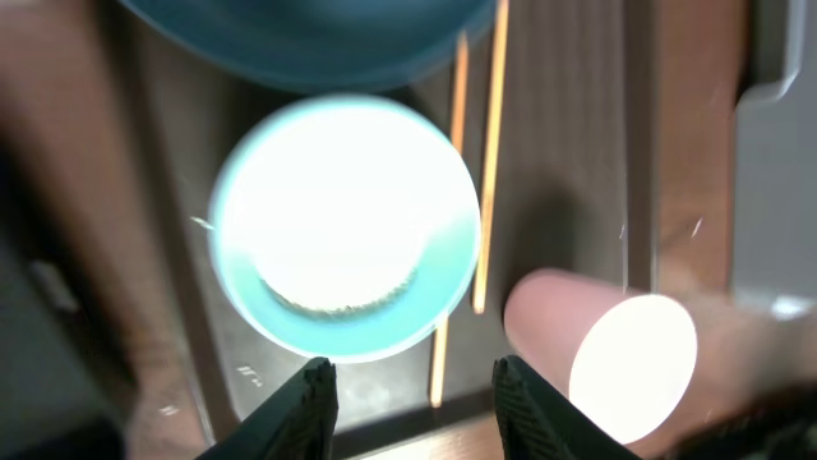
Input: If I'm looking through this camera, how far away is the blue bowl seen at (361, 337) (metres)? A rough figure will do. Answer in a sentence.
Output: It's 0.21 m away.
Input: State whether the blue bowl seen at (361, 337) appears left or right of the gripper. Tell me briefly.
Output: The blue bowl seen at (361, 337)? left.
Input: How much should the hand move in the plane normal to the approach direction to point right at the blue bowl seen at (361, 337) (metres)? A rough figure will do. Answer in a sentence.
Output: The gripper should go 0.02 m left and 0.07 m down.
